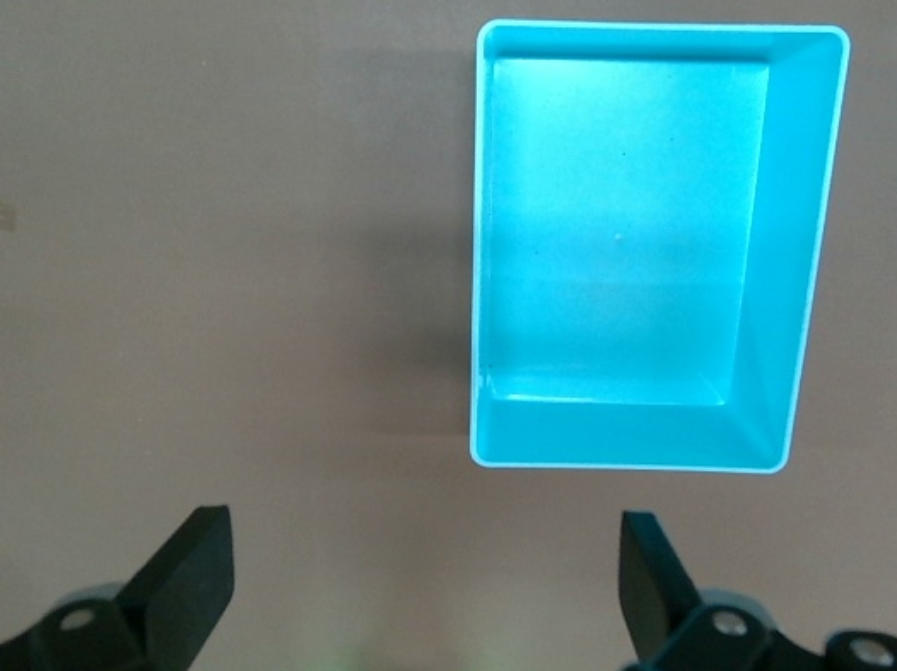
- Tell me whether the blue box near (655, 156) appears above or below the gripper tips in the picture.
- above
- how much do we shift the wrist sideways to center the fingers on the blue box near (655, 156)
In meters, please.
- 0.16 meters right
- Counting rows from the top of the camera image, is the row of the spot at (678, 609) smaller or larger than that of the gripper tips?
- larger
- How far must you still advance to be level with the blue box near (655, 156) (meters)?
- around 0.39 meters
